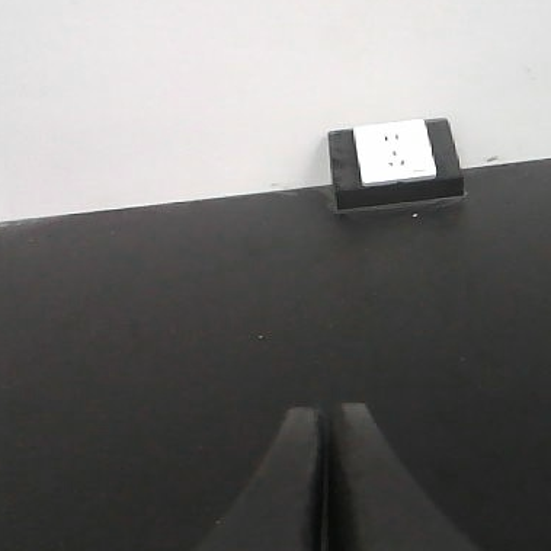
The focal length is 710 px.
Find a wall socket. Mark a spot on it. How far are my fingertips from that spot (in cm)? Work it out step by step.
Where the fingertips would meet: at (326, 452), depth ≈ 12.0 cm
Wall socket: at (394, 150), depth ≈ 82.8 cm
Ahead = object depth - fingertip depth = 82.8 - 12.0 = 70.8 cm
Right of the fingertips ≈ 8.1 cm
Down from the fingertips ≈ -17.2 cm
Total distance = sqrt(ahead^2 + right^2 + down^2) = sqrt(70.8^2 + 8.1^2 + (-17.2)^2) = 73.3 cm
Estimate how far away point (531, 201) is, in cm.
78.3
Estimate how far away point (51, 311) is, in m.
0.666
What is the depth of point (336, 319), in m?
0.604
